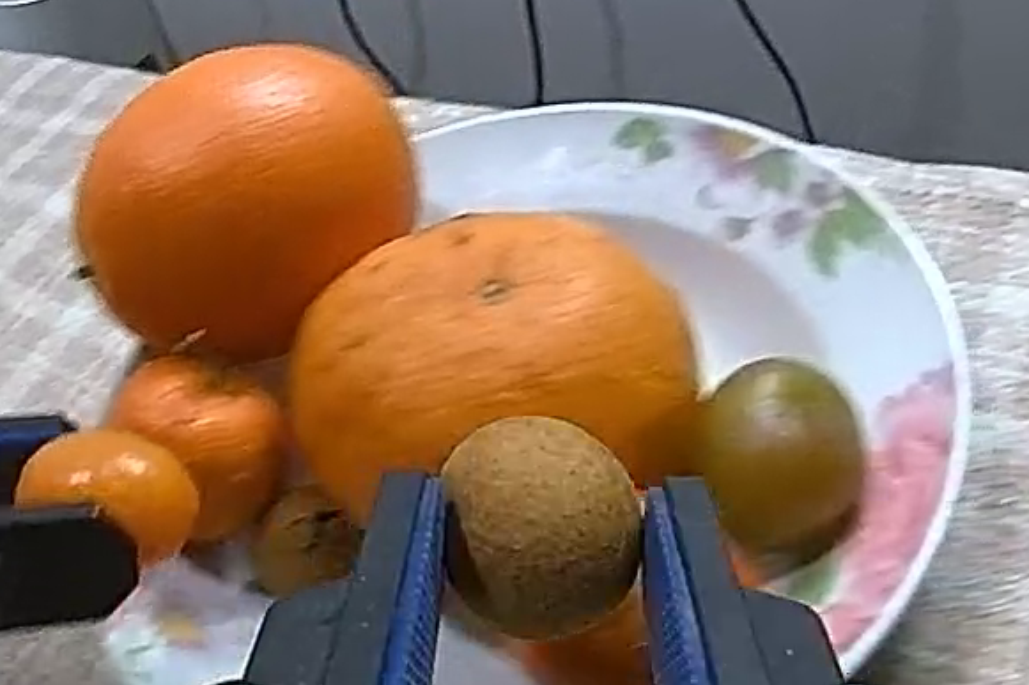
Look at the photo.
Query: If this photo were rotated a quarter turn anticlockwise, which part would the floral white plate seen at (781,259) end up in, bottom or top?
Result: top
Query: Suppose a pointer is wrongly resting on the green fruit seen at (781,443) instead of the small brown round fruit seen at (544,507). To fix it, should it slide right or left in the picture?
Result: left
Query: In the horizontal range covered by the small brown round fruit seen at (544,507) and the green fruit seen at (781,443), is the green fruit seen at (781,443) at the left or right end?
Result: right
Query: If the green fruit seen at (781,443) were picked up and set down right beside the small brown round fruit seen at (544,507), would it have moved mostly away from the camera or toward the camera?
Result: toward the camera
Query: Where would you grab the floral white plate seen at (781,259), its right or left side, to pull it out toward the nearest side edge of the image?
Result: right
